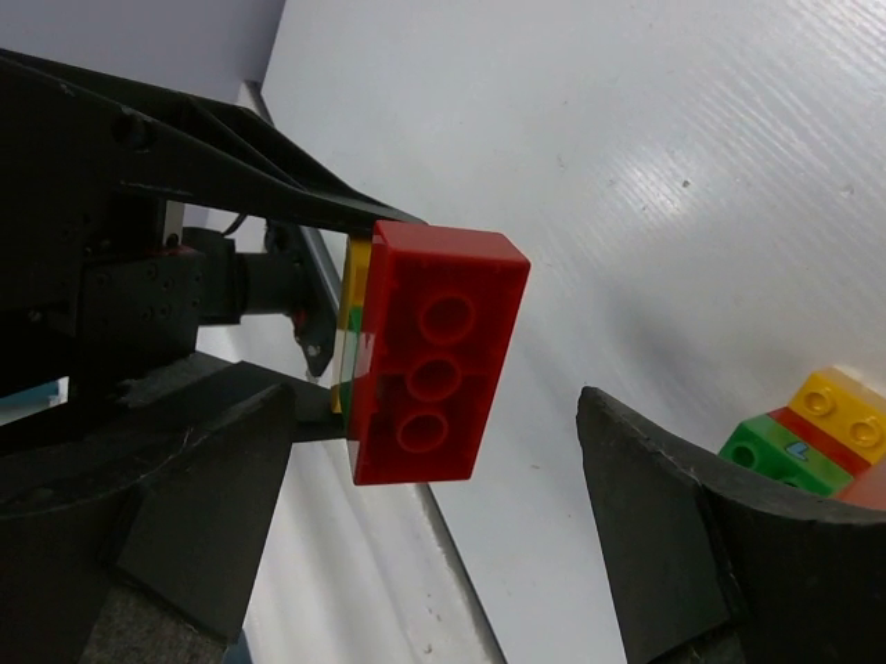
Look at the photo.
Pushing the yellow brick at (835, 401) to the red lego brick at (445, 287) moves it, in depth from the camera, closer
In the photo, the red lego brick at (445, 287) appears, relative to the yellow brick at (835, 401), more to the left.
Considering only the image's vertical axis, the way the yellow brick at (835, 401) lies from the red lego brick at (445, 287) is down.
